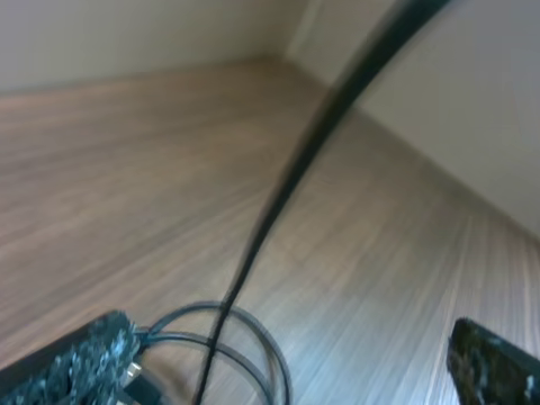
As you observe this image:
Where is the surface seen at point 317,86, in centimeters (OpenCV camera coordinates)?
(10.1, -24.4, 76.0)

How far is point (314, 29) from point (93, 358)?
2.665 feet

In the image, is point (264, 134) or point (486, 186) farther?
point (486, 186)

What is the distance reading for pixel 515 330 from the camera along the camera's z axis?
0.442 meters

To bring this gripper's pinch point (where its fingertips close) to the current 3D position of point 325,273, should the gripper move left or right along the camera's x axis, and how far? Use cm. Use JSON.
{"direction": "right", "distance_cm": 5.4}

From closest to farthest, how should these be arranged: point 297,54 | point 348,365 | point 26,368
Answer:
1. point 26,368
2. point 348,365
3. point 297,54

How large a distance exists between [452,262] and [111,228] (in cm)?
43.4

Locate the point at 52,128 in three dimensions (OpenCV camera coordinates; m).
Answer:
(-0.219, -0.075, 0.383)

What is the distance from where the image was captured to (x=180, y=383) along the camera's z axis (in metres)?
0.258

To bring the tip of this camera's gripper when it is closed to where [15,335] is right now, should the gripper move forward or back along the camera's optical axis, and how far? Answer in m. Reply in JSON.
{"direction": "forward", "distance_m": 0.148}

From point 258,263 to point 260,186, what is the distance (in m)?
0.119

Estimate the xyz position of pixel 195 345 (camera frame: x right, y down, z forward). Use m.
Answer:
(-0.056, 0.109, 0.281)

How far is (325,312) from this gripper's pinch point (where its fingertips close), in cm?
26.9

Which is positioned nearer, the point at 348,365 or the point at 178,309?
the point at 178,309

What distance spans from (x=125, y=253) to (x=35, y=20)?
255 mm

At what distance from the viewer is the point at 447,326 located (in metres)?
0.399

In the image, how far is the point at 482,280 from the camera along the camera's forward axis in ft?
1.613

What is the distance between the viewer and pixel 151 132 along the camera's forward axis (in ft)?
1.442

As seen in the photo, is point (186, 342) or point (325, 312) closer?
point (186, 342)

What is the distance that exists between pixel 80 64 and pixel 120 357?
44.5 centimetres

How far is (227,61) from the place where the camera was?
666mm

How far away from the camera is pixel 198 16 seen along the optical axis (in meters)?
0.542

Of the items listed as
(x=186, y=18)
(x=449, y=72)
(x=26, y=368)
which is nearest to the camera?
(x=26, y=368)

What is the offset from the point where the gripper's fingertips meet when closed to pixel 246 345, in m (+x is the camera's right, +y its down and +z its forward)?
(-0.024, 0.082, 0.201)

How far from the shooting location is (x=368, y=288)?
1.294 feet

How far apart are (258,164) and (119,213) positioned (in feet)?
0.630

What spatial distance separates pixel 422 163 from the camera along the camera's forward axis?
696 millimetres
